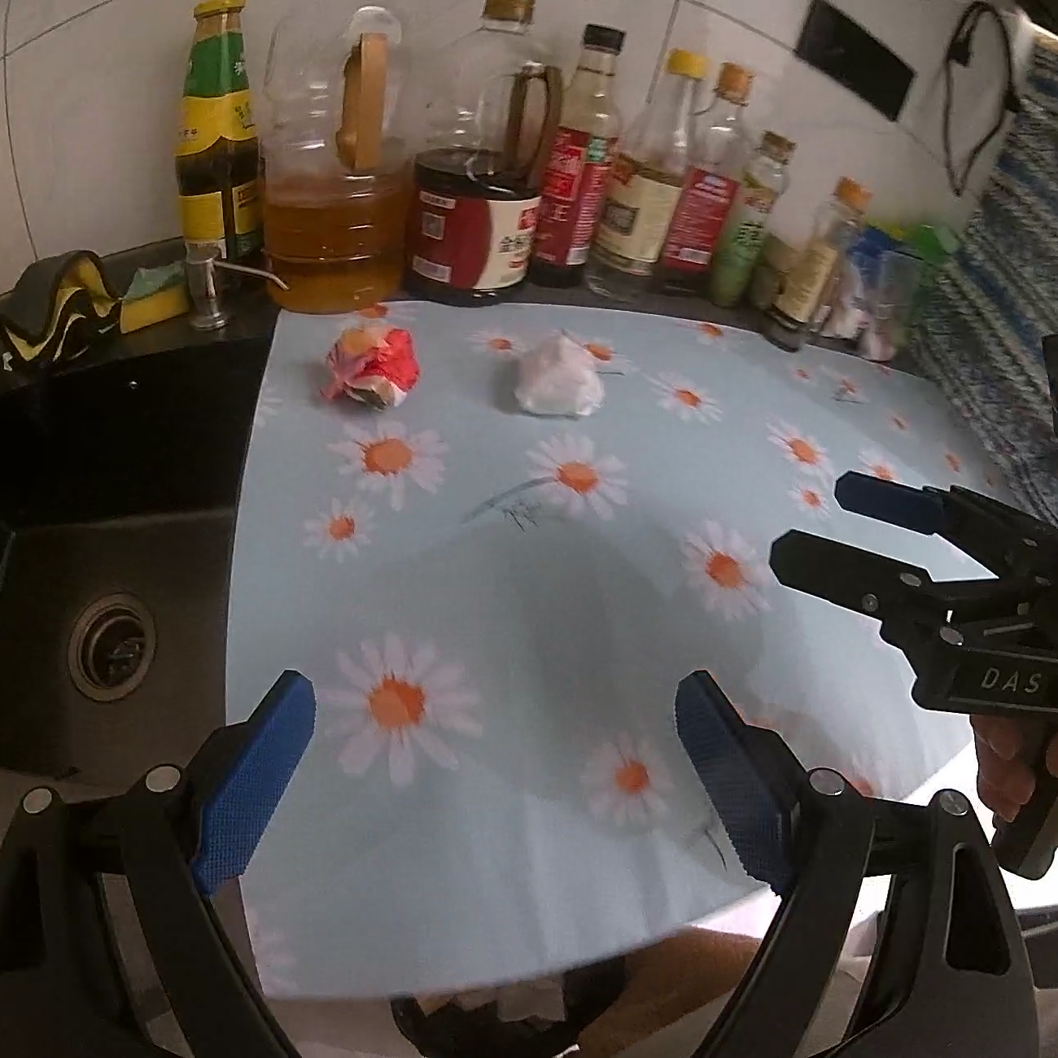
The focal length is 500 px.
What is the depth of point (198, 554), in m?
0.425
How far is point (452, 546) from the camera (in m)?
0.245
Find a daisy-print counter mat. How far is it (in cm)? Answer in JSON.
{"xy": [497, 587], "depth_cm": 23.6}
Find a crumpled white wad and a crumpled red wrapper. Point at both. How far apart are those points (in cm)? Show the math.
Crumpled white wad: pixel (558, 379), depth ≈ 28.5 cm
Crumpled red wrapper: pixel (371, 367), depth ≈ 26.0 cm
Difference in the image plane ≈ 10.6 cm
Depth difference = 28.5 − 26.0 = 2.5 cm
Straight-line distance = √(difference in the image plane² + depth difference²) = √(10.6² + 2.5²) = 10.9 cm
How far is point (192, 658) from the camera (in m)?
0.380
